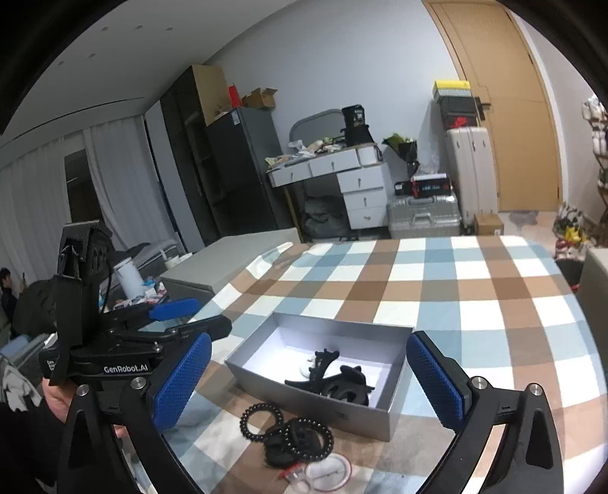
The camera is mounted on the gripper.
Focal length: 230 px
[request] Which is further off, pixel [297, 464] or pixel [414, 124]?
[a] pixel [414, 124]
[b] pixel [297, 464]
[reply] a
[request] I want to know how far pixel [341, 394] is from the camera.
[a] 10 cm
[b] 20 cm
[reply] b
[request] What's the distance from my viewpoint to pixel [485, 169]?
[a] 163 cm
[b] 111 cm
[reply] b
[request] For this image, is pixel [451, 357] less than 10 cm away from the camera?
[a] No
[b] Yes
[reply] a
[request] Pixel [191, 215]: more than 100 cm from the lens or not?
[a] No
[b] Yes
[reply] b
